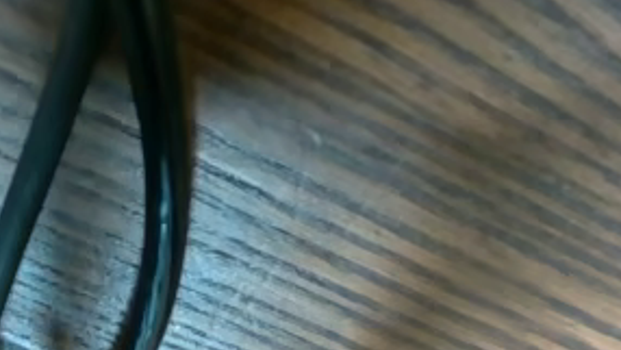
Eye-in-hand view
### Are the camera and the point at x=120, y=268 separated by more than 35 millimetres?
Yep

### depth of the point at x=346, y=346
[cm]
10

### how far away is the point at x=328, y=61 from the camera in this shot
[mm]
74

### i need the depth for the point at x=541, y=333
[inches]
4

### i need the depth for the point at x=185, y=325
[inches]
4

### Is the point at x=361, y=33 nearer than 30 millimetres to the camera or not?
Nope

